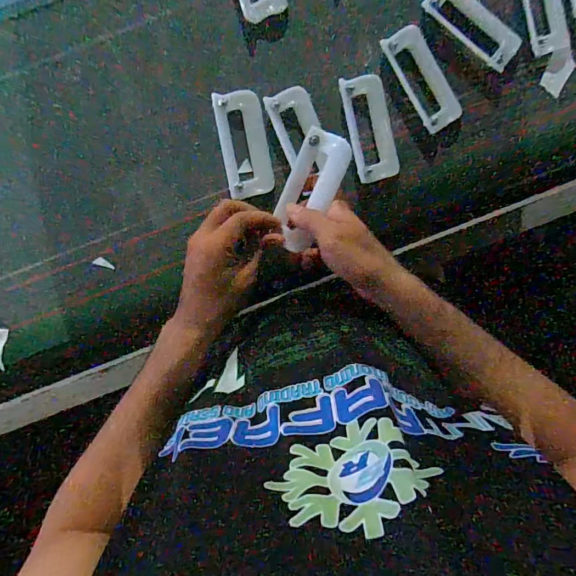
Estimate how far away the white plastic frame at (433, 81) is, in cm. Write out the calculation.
Endpoints: (396, 32), (447, 125)
Actual size ≈ 12.7 cm
Size in the image = √((447 − 396)² + (125 − 32)²) = 106 px
Focal length ≈ 400 px
Depth = focal length × actual size / size in the image = 400 × 12.7 / 106 = 47.9 cm
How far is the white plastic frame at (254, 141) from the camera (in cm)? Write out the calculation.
Endpoints: (234, 91), (254, 196)
Actual size ≈ 13.1 cm
Size in the image = √((254 − 234)² + (196 − 91)²) = 107 px
Depth = focal length × actual size / size in the image = 400 × 13.1 / 107 = 49.0 cm
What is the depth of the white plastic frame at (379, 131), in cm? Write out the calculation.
Endpoints: (359, 76), (382, 180)
Actual size ≈ 12.9 cm
Size in the image = √((382 − 359)² + (180 − 76)²) = 107 px
Depth = focal length × actual size / size in the image = 400 × 12.9 / 107 = 48.2 cm
